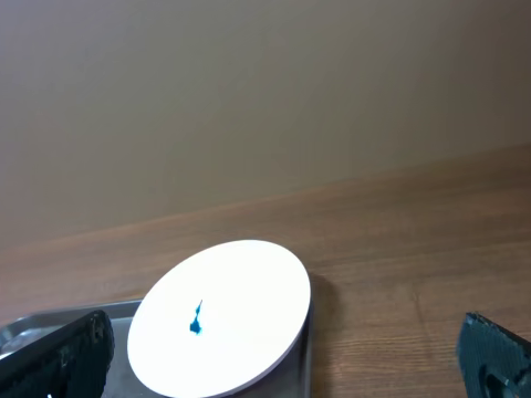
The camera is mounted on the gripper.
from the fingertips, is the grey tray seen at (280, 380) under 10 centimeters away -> no
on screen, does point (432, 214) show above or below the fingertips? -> above
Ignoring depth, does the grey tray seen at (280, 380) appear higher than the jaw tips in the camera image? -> no
